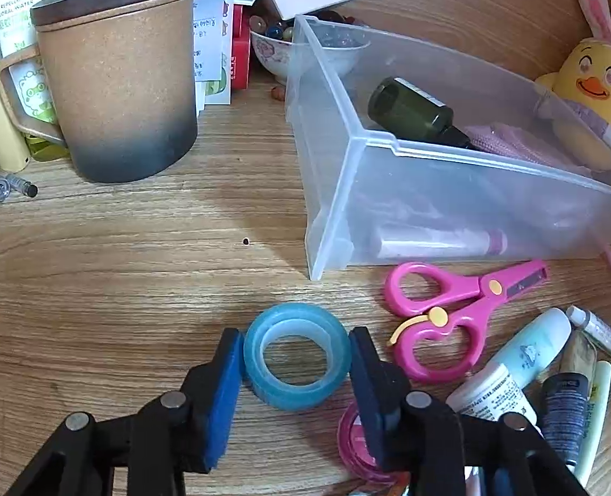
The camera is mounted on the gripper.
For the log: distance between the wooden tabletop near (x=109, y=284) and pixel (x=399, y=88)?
approx. 217 millimetres
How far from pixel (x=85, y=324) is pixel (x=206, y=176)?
approx. 108 millimetres
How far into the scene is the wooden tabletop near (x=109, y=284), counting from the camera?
approx. 133 millimetres
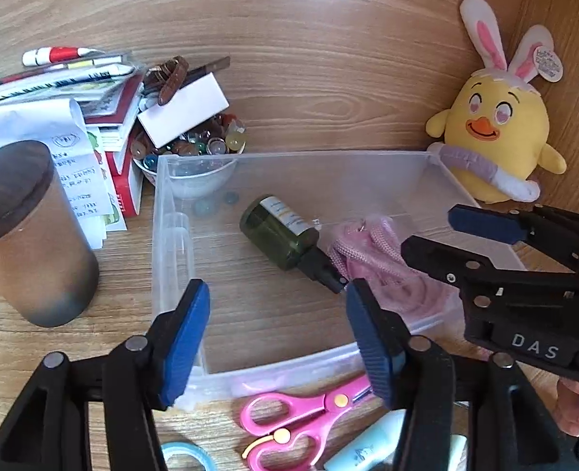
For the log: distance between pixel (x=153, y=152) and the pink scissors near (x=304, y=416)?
approx. 235 millimetres
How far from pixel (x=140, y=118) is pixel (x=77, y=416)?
approx. 222 millimetres
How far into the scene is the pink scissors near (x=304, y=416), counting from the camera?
approx. 166 millimetres
